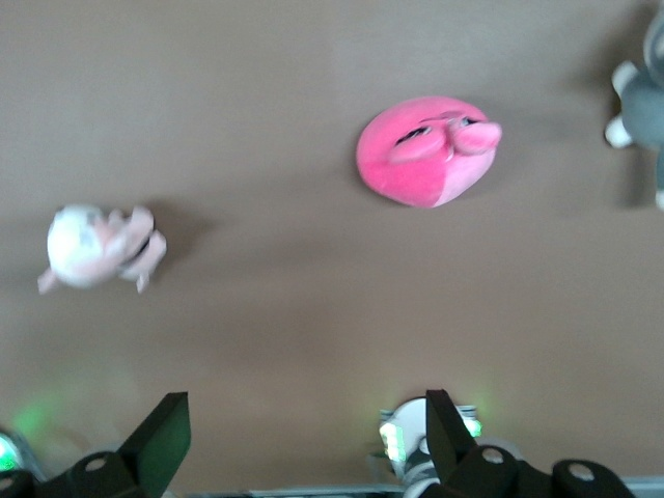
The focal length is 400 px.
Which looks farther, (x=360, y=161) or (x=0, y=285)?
(x=0, y=285)

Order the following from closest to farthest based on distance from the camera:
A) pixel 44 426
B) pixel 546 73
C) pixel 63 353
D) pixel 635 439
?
pixel 546 73
pixel 635 439
pixel 63 353
pixel 44 426

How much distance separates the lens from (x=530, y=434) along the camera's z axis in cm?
78.8

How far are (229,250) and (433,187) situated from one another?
384mm

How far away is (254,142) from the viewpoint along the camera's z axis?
25.70 inches

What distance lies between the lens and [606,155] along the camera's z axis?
602 millimetres

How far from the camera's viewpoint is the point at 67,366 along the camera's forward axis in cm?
85.4

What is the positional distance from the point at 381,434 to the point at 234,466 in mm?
350

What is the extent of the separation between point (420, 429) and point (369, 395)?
0.117 meters

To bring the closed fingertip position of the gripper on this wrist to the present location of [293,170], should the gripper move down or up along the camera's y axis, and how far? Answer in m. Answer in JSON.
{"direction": "up", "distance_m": 0.191}

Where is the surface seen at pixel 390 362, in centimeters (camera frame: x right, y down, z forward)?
(10.7, 21.4, 76.6)

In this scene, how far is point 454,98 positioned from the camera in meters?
0.599

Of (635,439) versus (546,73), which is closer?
(546,73)

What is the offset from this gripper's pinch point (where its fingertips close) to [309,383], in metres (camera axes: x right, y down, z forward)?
(-0.039, 0.206, 0.639)

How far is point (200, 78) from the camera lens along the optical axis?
0.626m

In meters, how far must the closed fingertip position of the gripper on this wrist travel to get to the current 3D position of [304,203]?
0.535

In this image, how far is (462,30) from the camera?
56.7cm

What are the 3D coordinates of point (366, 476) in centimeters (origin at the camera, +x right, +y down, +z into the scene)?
(7.1, 49.6, 87.4)

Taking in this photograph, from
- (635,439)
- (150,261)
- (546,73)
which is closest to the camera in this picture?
(546,73)

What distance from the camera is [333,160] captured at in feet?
2.131

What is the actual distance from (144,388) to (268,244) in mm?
444

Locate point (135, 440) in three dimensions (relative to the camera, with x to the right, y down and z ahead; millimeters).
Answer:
(-58, 55, 115)

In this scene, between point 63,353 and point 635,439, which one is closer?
point 635,439

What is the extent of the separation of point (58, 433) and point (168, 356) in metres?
0.383

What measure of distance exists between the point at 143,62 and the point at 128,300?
1.427 ft

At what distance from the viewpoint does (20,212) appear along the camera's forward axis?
0.738 meters

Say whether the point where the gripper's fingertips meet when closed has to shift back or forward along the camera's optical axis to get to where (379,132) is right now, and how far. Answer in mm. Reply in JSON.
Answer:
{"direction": "forward", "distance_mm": 388}
